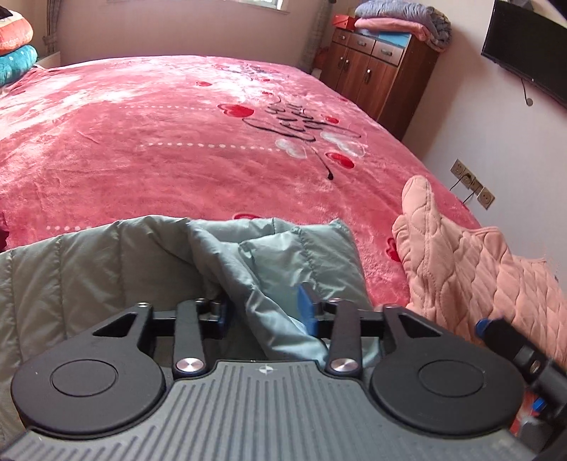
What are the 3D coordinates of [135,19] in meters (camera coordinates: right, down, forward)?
(-0.995, -1.561, 1.324)

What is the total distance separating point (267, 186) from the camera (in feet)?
1.17

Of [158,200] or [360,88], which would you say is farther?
[360,88]

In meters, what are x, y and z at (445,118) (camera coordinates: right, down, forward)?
(1.023, -0.632, 1.180)

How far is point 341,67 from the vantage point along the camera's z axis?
1.64 m

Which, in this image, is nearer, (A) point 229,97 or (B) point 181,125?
(B) point 181,125

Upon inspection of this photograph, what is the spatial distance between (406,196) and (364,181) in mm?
111

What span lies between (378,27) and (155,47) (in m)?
1.60

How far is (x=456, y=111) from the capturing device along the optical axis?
1094 mm

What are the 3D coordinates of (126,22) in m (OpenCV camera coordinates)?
(-1.067, -1.537, 1.308)

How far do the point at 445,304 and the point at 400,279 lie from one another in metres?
0.09

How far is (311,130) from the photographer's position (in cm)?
53.2

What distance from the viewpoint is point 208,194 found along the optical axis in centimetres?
31.9

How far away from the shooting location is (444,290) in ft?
0.68

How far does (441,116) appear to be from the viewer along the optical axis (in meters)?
1.20

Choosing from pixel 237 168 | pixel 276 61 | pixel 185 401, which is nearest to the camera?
pixel 185 401

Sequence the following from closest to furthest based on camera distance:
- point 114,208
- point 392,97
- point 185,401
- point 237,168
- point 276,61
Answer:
point 185,401
point 114,208
point 237,168
point 392,97
point 276,61

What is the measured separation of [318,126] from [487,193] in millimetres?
1102

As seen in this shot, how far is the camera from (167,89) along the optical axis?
1.916 ft

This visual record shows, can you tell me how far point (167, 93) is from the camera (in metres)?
0.56

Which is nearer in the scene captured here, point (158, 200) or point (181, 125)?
point (158, 200)

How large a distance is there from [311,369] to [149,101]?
61.1 cm

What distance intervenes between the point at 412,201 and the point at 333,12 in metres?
2.17
